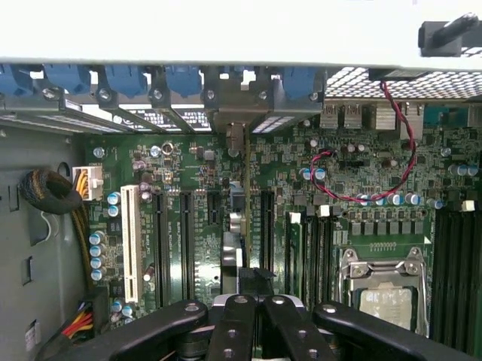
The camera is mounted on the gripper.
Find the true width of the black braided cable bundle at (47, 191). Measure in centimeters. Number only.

3.1

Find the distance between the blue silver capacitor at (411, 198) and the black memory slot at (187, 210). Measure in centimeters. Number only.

17.6

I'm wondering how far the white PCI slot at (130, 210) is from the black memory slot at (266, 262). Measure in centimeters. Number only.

11.0

